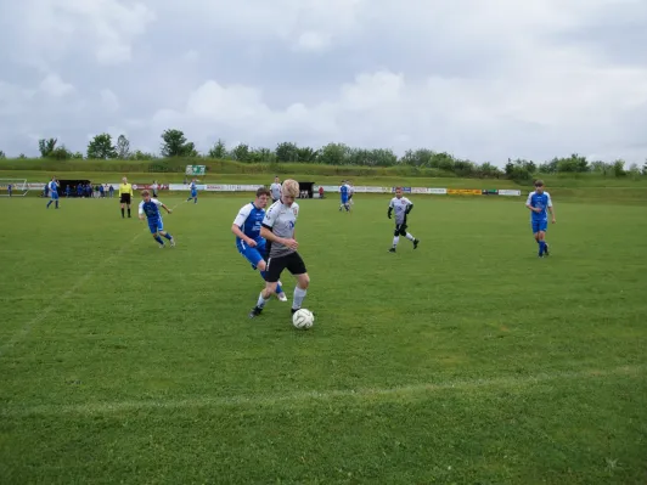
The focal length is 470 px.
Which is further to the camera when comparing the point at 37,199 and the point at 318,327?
the point at 37,199

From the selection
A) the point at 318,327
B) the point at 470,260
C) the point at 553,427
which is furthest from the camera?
the point at 470,260

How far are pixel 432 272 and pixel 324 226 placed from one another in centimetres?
1065

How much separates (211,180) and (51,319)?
59893 millimetres

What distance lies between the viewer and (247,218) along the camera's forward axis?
880cm

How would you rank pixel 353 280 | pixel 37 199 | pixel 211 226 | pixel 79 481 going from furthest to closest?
pixel 37 199 → pixel 211 226 → pixel 353 280 → pixel 79 481

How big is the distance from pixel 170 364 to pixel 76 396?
1.11m

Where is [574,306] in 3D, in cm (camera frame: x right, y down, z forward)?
(440, 113, 828)

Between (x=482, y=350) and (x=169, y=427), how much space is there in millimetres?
3952

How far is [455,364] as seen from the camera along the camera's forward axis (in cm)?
572

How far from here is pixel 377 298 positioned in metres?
8.84

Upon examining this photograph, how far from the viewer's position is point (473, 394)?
4.93m

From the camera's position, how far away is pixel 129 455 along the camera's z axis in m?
3.90

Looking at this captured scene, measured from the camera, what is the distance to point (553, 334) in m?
6.81

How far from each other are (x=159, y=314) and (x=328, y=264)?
531 centimetres

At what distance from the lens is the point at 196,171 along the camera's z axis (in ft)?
230

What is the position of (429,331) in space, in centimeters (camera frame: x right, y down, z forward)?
(156, 130, 695)

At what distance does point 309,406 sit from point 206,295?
15.8 ft

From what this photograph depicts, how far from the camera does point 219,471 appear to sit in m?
3.71

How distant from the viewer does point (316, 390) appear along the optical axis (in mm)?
4980

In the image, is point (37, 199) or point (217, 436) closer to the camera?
point (217, 436)

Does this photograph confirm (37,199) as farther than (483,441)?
Yes

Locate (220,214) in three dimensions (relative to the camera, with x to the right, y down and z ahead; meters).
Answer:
(-5.90, -1.61, 27.20)
